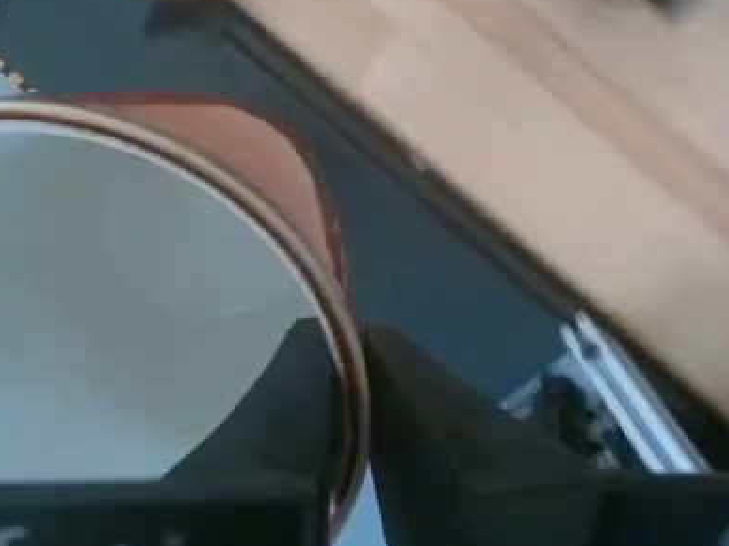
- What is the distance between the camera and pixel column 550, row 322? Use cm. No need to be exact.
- roughly 37 centimetres
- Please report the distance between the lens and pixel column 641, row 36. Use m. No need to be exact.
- roughly 0.30 metres
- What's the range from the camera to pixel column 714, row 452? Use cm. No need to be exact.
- roughly 37 centimetres
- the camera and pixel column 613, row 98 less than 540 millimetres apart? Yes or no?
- yes
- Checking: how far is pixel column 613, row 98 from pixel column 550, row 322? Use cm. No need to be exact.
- roughly 13 centimetres
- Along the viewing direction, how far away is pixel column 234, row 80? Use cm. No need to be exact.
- roughly 36 centimetres
